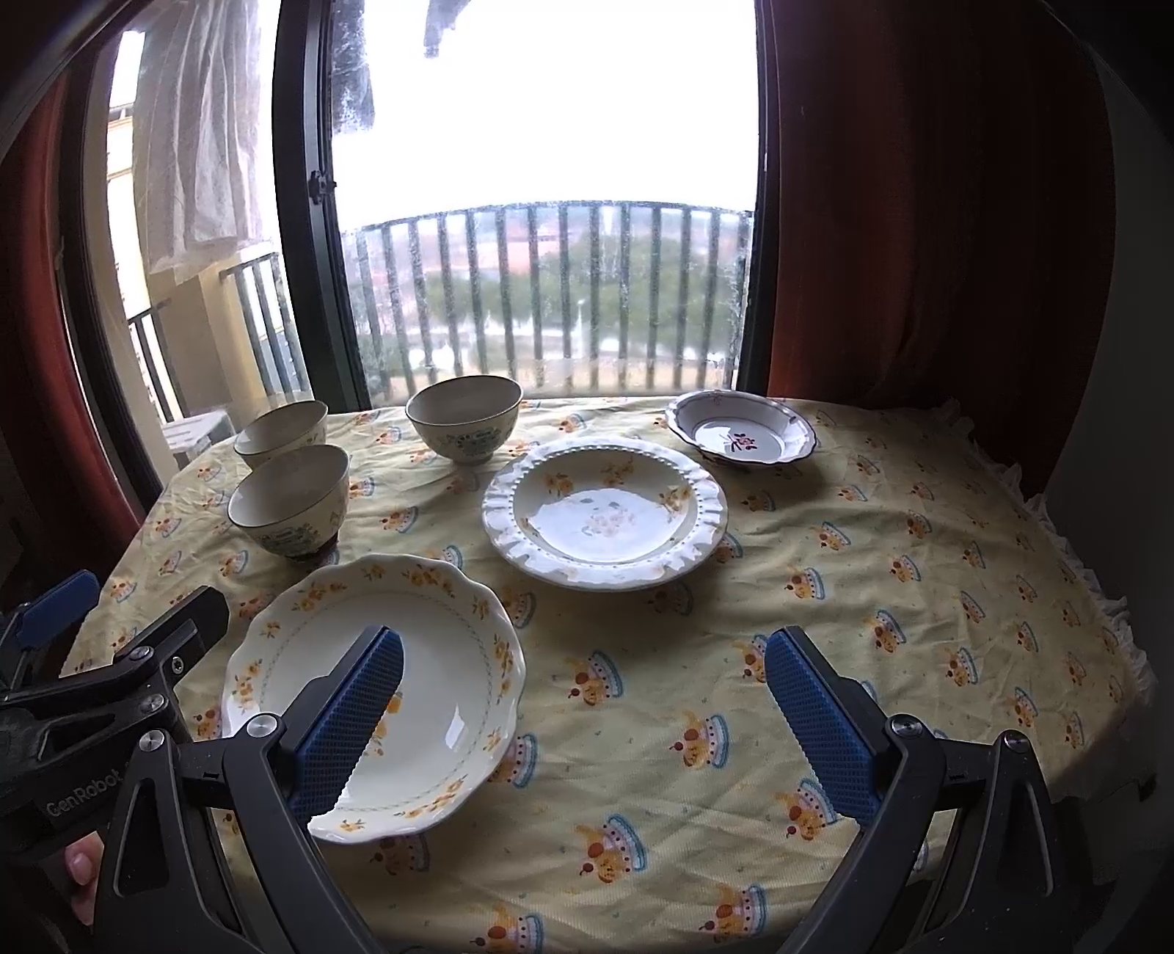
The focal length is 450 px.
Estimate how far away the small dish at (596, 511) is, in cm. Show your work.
Real size ≈ 20.2 cm
Opposite edges: (483, 514), (726, 514)
Size in pixels = 726 − 483 = 243 px
Depth = focal length × real size / size in pixels = 450 × 20.2 / 243 = 37.4 cm
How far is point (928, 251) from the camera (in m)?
0.406
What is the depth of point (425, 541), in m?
0.387
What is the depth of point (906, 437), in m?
0.533
